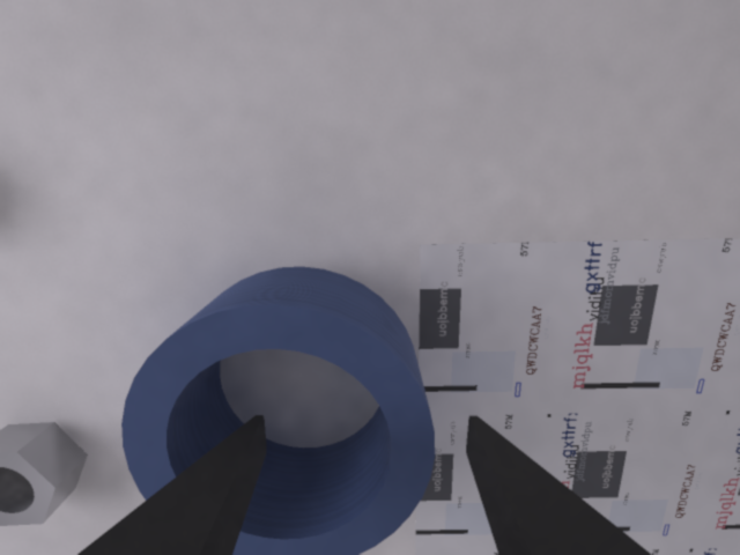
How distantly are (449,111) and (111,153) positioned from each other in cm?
13.2

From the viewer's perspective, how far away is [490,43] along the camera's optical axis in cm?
14.0

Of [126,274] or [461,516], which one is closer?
[126,274]

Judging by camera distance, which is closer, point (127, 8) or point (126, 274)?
point (127, 8)

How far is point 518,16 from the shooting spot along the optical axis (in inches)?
5.41

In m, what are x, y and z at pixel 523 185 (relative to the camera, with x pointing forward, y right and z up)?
(0.153, 0.061, 0.037)

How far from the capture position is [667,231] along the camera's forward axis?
0.16 metres

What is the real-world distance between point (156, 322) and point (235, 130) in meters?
0.09

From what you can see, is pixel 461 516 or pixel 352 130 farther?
pixel 461 516

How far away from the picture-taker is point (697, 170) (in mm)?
152

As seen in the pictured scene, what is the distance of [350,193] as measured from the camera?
6.06 inches

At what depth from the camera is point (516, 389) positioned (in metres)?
0.18

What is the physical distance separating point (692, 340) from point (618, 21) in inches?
5.36

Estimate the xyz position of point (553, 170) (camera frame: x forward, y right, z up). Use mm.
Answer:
(152, 73, 42)

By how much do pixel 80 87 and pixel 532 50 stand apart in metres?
0.17

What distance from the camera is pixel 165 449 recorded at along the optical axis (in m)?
0.13

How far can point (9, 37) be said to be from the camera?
0.455 ft
